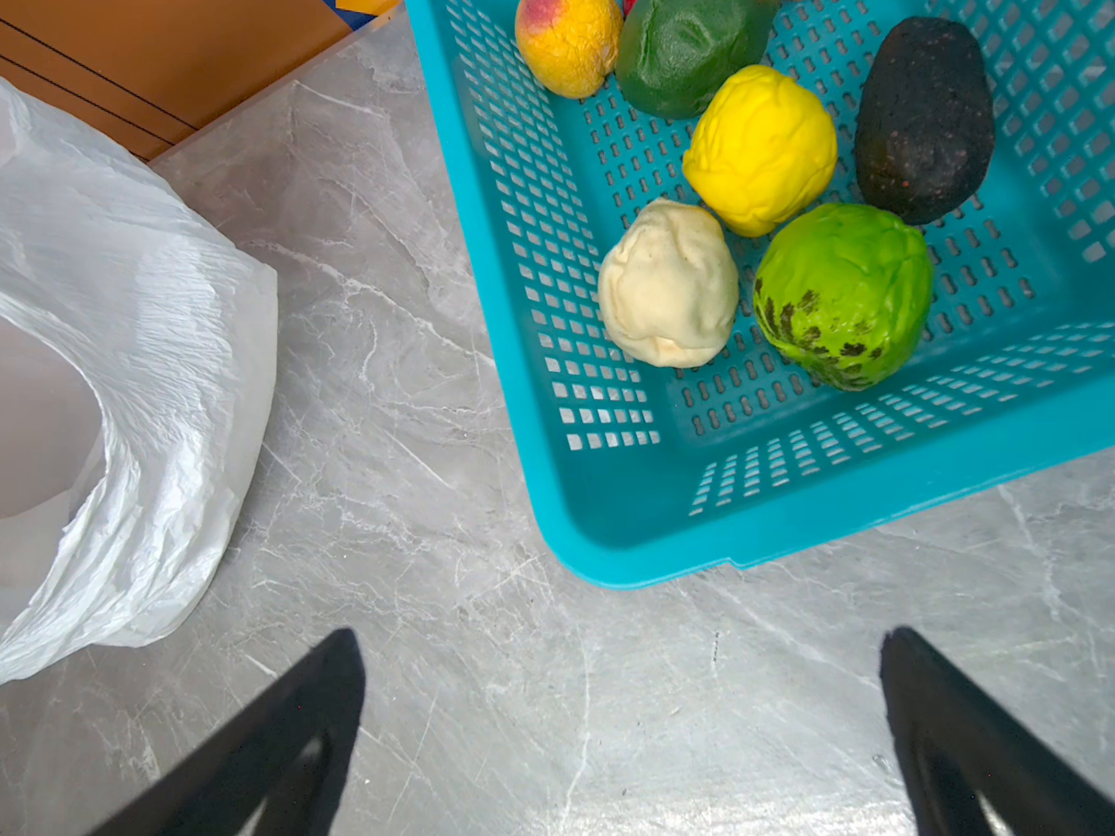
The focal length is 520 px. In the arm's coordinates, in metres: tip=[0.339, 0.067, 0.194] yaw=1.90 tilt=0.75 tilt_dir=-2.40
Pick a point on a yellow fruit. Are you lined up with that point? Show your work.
Yellow fruit: at (764, 153)
Spot straight below the gripper: (751, 549)
Gap right in the image ≈ 0.020 m
Gap up in the image ≈ 0.161 m
Image right, in the arm's axes = (cos(yaw), sin(yaw)) = (cos(1.90), sin(1.90)) = (-0.323, 0.946)
Image up, in the arm's axes = (-sin(yaw), cos(yaw)) = (-0.946, -0.323)
Move = gap right × image right + gap up × image up = 0.020 × (-0.323, 0.946) + 0.161 × (-0.946, -0.323) = (-0.159, -0.033) m
Target = tip + move = (0.339, 0.067) + (-0.159, -0.033) = (0.180, 0.034) m
Distance to move = √((-0.159)² + (-0.033)²) = 0.162 m
Lined up (within 0.02 m)? 0.162 ≥ 0.02, so no
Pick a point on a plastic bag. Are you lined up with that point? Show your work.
Plastic bag: at (87, 318)
Spot straight below the gripper: (751, 549)
Gap right in the image ≈ -0.330 m
Gap up in the image ≈ 0.107 m
Image right, in the arm's axes = (cos(yaw), sin(yaw)) = (cos(1.90), sin(1.90)) = (-0.323, 0.946)
Image up, in the arm's axes = (-sin(yaw), cos(yaw)) = (-0.946, -0.323)
Move = gap right × image right + gap up × image up = -0.330 × (-0.323, 0.946) + 0.107 × (-0.946, -0.323) = (0.005, -0.347) m
Target = tip + move = (0.339, 0.067) + (0.005, -0.347) = (0.344, -0.280) m
Distance to move = √(0.005² + (-0.347)²) = 0.347 m
Lined up (within 0.02 m)? 0.347 ≥ 0.02, so no
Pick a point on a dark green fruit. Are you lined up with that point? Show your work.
Dark green fruit: at (924, 131)
Spot straight below the gripper: (751, 549)
Gap right in the image ≈ 0.083 m
Gap up in the image ≈ 0.163 m
Image right, in the arm's axes = (cos(yaw), sin(yaw)) = (cos(1.90), sin(1.90)) = (-0.323, 0.946)
Image up, in the arm's axes = (-sin(yaw), cos(yaw)) = (-0.946, -0.323)
Move = gap right × image right + gap up × image up = 0.083 × (-0.323, 0.946) + 0.163 × (-0.946, -0.323) = (-0.181, 0.026) m
Target = tip + move = (0.339, 0.067) + (-0.181, 0.026) = (0.158, 0.093) m
Distance to move = √((-0.181)² + 0.026²) = 0.183 m
Lined up (within 0.02 m)? 0.183 ≥ 0.02, so no
